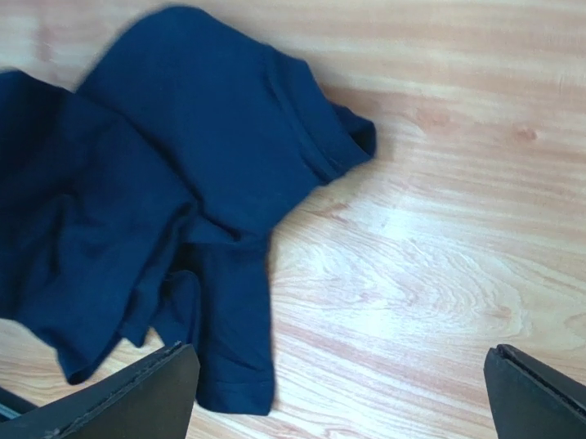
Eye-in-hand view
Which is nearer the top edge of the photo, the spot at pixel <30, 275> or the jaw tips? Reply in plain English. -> The spot at pixel <30, 275> is closer to the top edge than the jaw tips.
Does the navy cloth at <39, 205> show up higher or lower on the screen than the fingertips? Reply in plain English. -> In the picture, the navy cloth at <39, 205> appears higher than the fingertips.
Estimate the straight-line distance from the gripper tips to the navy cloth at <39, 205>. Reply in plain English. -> Straight-line range from the fingertips to the navy cloth at <39, 205>: 10.9 inches.
